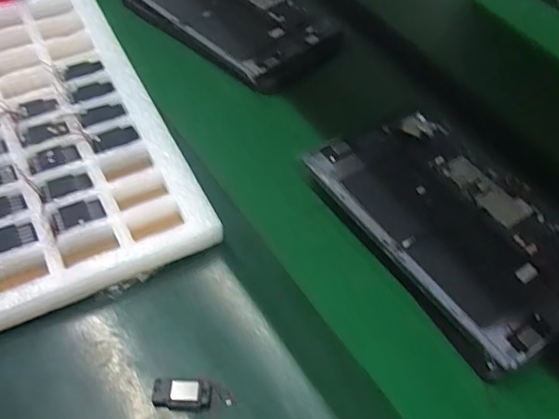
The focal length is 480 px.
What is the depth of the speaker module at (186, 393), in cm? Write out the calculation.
Opposite edges: (151, 395), (213, 396)
Physical size ≈ 4.3 cm
Size in the image = sqrt((213 - 151)^2 + (396 - 395)^2) = 62 px
Depth = focal length * physical size / size in the image = 480 * 4.3 / 62 = 33.3 cm
